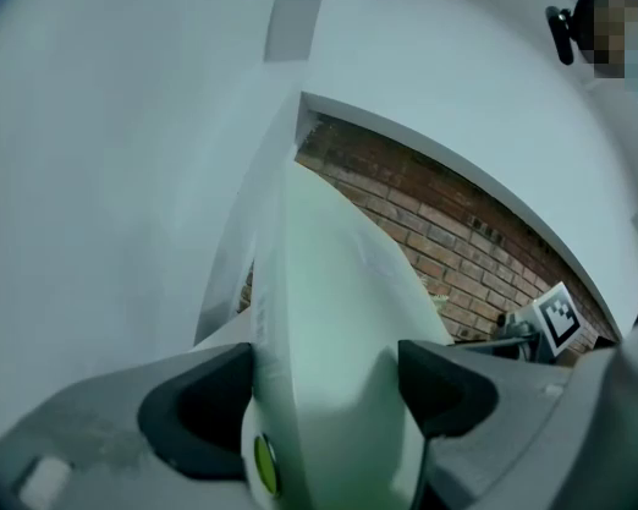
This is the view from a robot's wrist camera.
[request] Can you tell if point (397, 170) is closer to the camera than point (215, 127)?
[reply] No
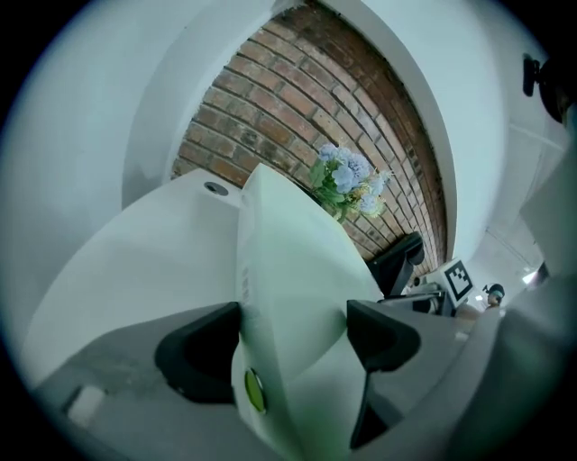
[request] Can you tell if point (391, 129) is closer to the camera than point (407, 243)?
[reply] Yes
